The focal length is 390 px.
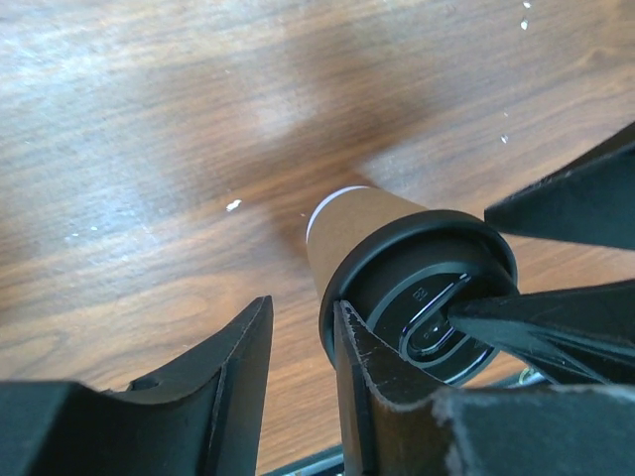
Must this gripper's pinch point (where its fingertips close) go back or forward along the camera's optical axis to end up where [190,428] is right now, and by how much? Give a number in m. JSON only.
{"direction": "back", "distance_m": 0.094}

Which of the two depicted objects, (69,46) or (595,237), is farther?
(69,46)

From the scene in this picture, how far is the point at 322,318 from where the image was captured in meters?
0.15

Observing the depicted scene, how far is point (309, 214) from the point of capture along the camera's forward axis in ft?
0.76

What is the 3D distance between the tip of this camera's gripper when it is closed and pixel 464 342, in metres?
0.07

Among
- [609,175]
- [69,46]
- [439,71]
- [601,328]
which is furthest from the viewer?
[439,71]

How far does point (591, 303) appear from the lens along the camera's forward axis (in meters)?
0.10

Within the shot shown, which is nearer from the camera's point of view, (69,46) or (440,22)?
(69,46)

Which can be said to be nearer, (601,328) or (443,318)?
(601,328)

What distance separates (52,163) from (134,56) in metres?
0.07

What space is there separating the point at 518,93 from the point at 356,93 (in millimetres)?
105

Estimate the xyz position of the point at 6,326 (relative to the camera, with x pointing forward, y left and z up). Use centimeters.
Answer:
(21.2, 17.6, -4.7)

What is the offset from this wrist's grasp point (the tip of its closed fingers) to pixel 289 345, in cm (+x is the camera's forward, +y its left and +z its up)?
(11.9, 1.6, -4.8)

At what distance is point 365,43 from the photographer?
0.656 feet

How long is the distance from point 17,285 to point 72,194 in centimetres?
6.1

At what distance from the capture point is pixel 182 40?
0.586 feet

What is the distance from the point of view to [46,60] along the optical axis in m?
0.17

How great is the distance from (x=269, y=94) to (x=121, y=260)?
0.398ft

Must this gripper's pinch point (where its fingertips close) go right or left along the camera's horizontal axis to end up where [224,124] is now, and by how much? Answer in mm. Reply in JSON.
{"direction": "left", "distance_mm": 43}

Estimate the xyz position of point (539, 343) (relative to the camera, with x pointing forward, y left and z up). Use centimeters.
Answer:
(12.5, -7.0, -3.3)

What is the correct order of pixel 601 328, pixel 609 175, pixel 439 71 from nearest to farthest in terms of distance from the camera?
pixel 601 328 < pixel 609 175 < pixel 439 71

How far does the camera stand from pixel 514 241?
282 mm

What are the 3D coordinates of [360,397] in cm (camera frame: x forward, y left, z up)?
(6.7, -0.6, -2.7)

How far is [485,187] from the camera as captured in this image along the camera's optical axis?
256 millimetres

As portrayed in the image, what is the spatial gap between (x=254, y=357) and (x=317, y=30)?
16.3 centimetres

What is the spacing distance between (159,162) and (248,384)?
0.14 m

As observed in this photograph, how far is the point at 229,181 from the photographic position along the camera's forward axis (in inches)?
8.32
